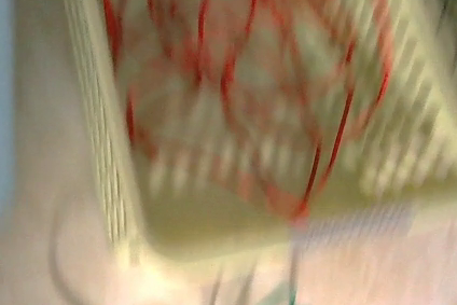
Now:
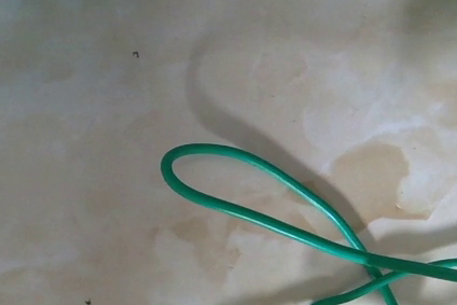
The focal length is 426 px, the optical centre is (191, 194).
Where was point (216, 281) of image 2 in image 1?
out of view
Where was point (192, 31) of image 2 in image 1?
[36, 255]
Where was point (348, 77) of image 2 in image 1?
[131, 270]
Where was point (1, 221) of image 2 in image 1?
out of view
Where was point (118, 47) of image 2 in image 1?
out of view
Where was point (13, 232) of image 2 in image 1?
out of view
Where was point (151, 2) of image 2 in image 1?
[9, 240]
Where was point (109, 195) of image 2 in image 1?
out of view
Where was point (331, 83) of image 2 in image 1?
[121, 275]
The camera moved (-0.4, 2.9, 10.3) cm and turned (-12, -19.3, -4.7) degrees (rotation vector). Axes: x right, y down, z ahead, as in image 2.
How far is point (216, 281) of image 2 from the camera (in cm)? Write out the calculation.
Match in image 1: out of view, so can't triangulate
Depth by eye ≈ 12.6 cm
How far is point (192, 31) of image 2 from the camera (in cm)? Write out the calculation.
Match in image 1: (36, 255)
Lens distortion: small
With the camera's turn undone = (36, 255) rotated by (12, 19.3, 4.7) degrees = (186, 157)
Disparity in y = 157 - 31 = 126 px
Pixels from centre = 157 - 194 = -37 px
Depth = (focal length × move down - pixels from centre × move ahead) / disparity = (426 × 2.9 - (-37) × 10.3) / 126 = (1235.4 - (-381.1)) / 126 = 1616.5 / 126 = 12.8 cm
